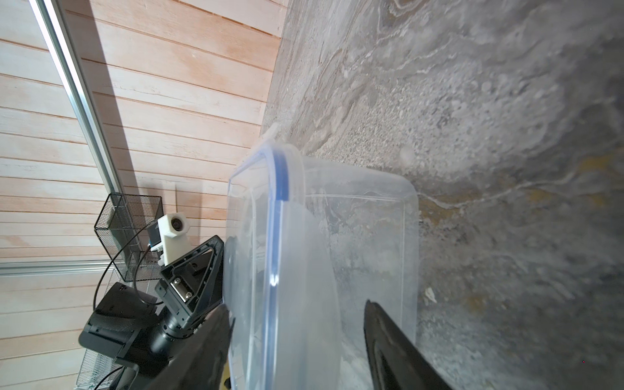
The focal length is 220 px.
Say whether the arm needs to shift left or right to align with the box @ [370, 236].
Right for the box @ [370, 236].
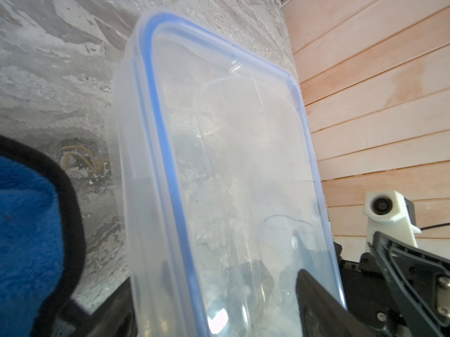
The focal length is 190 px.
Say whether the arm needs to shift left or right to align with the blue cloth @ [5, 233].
Left for the blue cloth @ [5, 233].
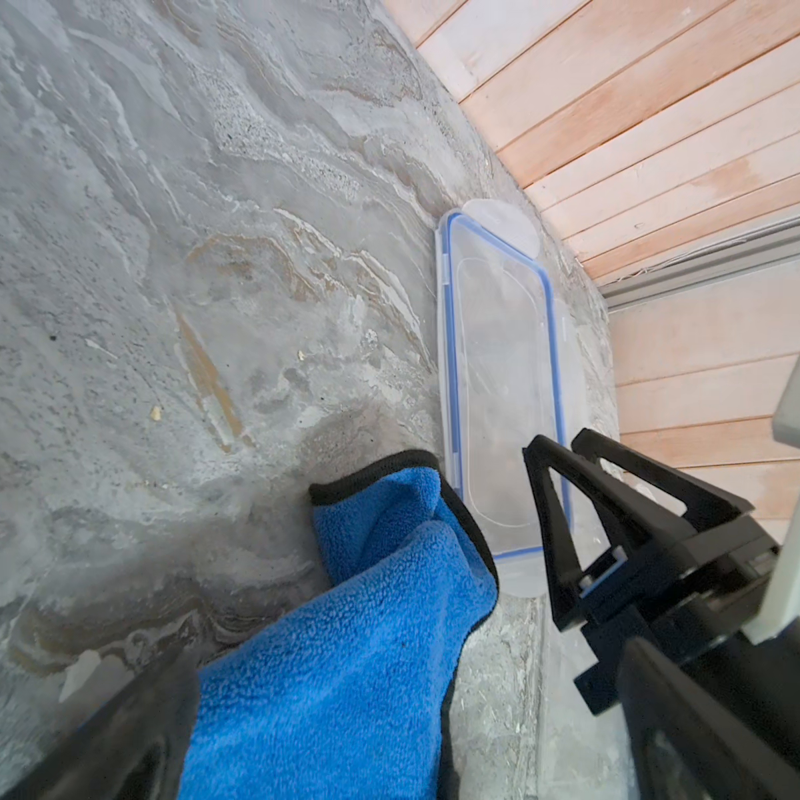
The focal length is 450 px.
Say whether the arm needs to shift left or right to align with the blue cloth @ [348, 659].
Left for the blue cloth @ [348, 659].
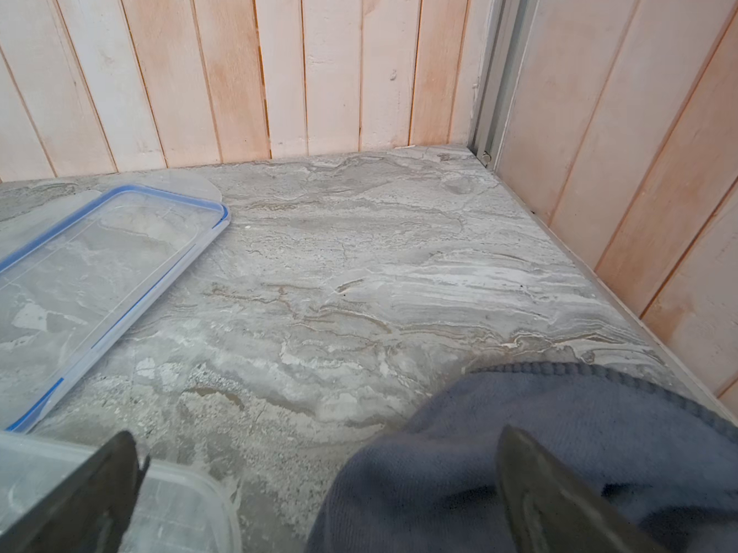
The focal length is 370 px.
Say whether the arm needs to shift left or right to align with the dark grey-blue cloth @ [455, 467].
Right for the dark grey-blue cloth @ [455, 467].
